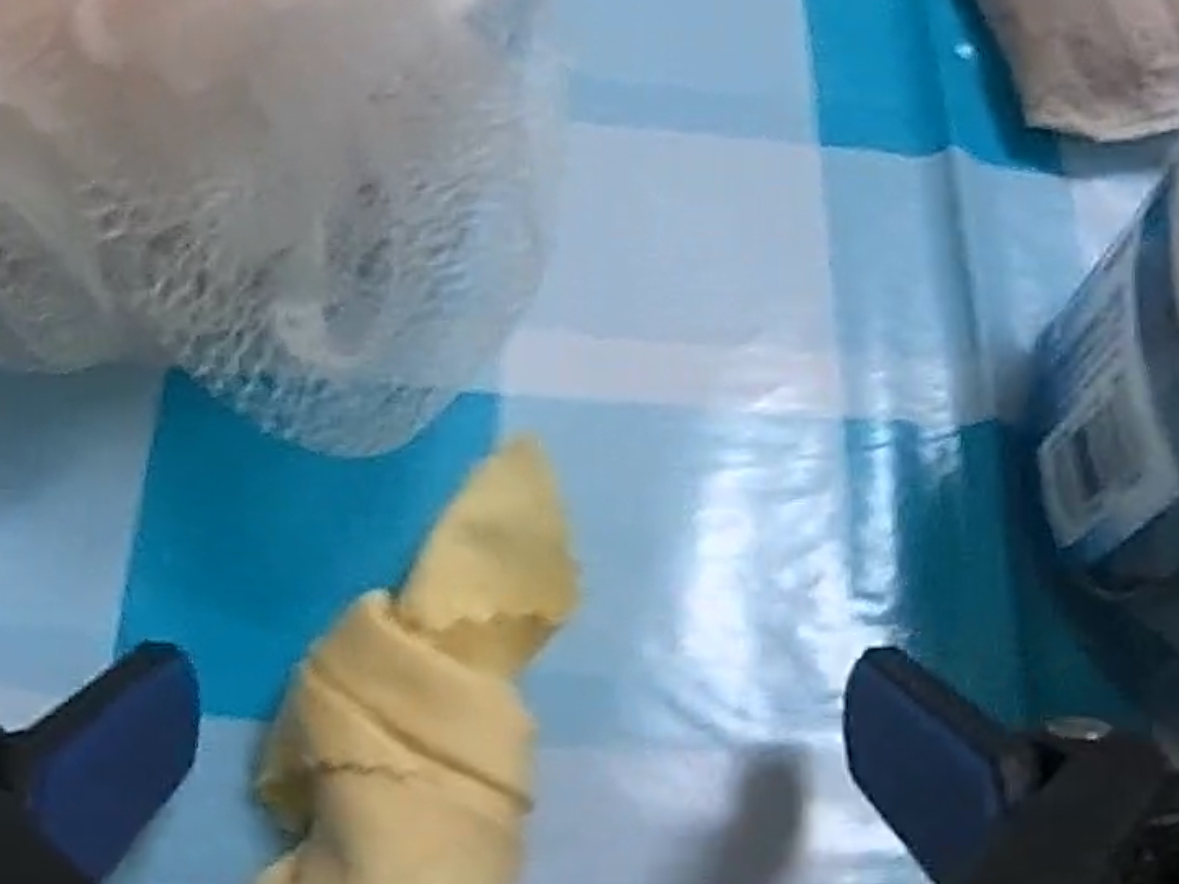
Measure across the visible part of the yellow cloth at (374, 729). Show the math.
True size ≈ 3.2 cm
Edges: (281, 701), (533, 778)
Size in pixels = √((533 − 281)² + (778 − 701)²) = 264 px
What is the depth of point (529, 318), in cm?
19.9
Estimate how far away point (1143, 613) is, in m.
0.163
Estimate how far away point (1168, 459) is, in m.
0.142
